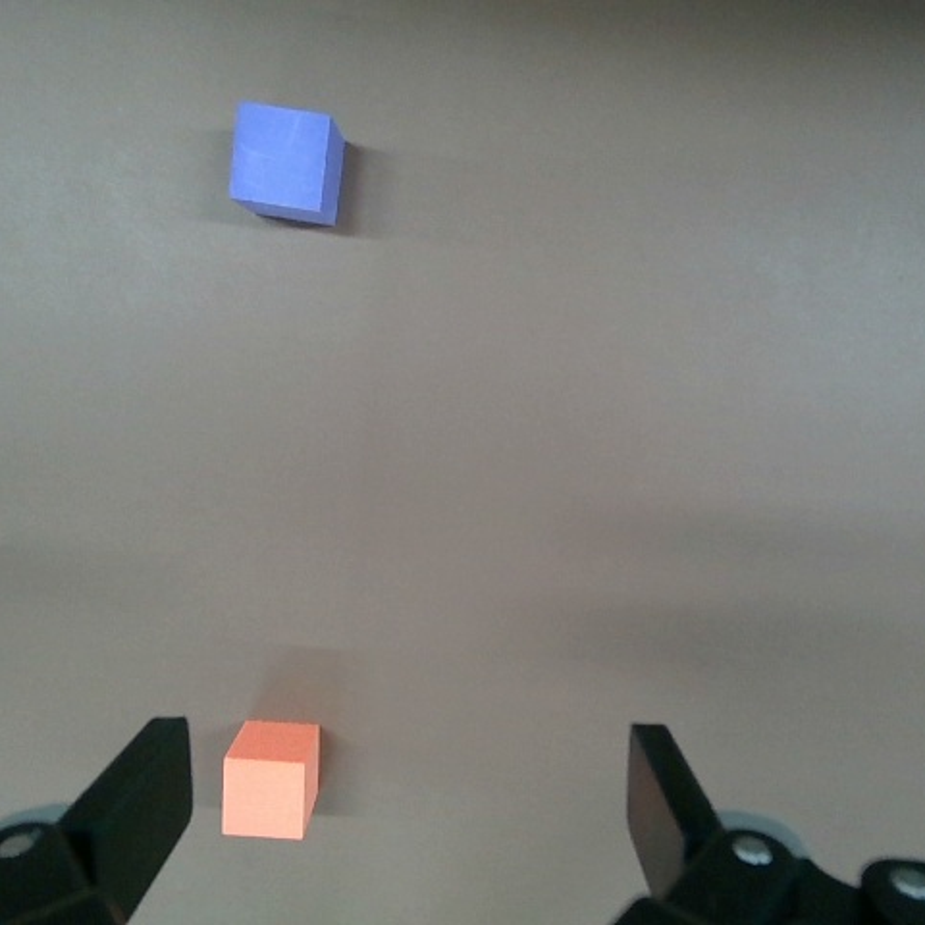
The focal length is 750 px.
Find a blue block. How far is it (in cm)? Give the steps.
Position in the image: (288, 149)
Edge pixels: (233, 156), (341, 170)
Size in pixels = sqrt((341 - 233)^2 + (170 - 156)^2) = 109 px
True size ≈ 6.9 cm
Distance from the camera = focal length * true size / size in pixels = 750 * 6.9 / 109 = 47.5 cm
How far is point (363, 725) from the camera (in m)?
0.602
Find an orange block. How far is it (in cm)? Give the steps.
Position in the image: (270, 789)
Edge pixels: (267, 837), (273, 724)
Size in pixels = sqrt((273 - 267)^2 + (837 - 724)^2) = 113 px
True size ≈ 8.1 cm
Distance from the camera = focal length * true size / size in pixels = 750 * 8.1 / 113 = 53.8 cm
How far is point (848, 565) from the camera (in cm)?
58.5
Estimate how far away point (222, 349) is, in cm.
54.9
